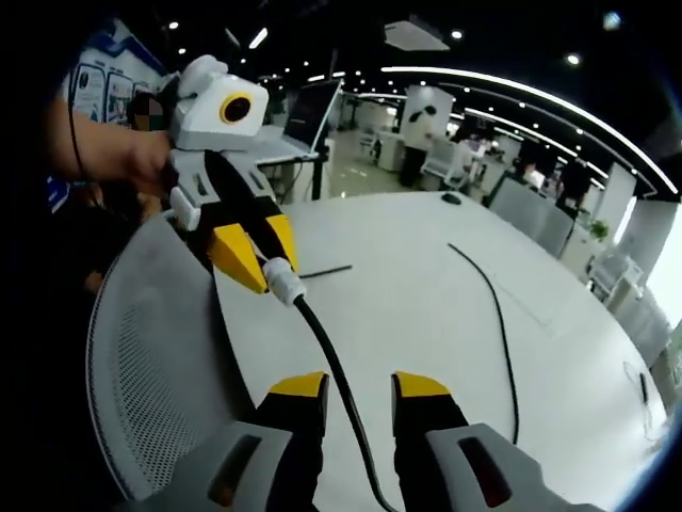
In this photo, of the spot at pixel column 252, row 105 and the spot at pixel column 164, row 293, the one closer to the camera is the spot at pixel column 252, row 105.
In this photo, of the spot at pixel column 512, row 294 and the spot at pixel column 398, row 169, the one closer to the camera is the spot at pixel column 512, row 294.
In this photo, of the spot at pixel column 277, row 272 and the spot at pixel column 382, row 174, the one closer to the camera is the spot at pixel column 277, row 272.
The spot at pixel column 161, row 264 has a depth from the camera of 0.236 m.
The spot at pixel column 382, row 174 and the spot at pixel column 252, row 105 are 4.084 m apart.
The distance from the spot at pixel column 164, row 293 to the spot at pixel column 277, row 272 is 0.225 m.
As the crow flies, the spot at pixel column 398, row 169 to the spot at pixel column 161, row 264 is 4.231 m.
